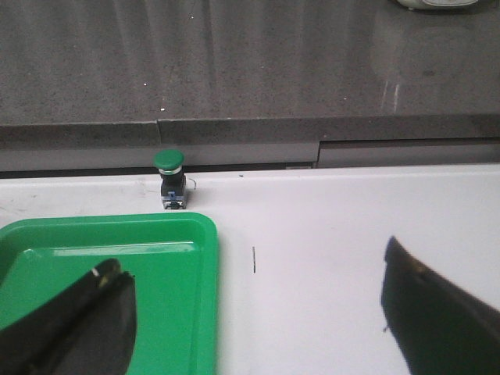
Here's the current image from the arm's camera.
2 cm of clearance, enough for the green button?

nope

distance camera the green button
Give it in cm.

about 48.1 cm

